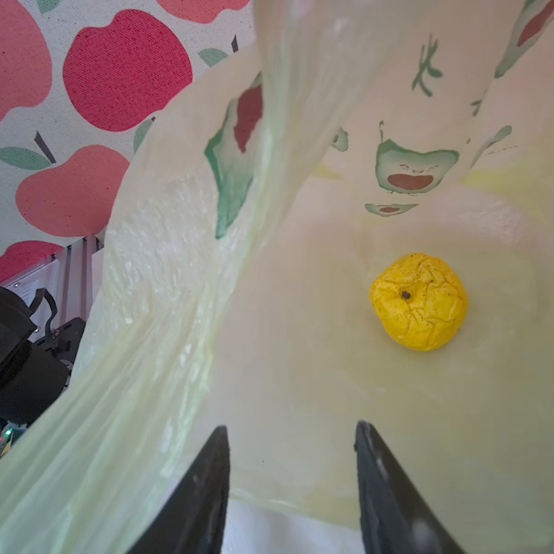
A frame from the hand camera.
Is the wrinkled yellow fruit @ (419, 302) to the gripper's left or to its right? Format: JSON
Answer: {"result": "right"}
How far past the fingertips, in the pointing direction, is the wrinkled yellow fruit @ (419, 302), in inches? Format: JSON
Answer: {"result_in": 5.3}
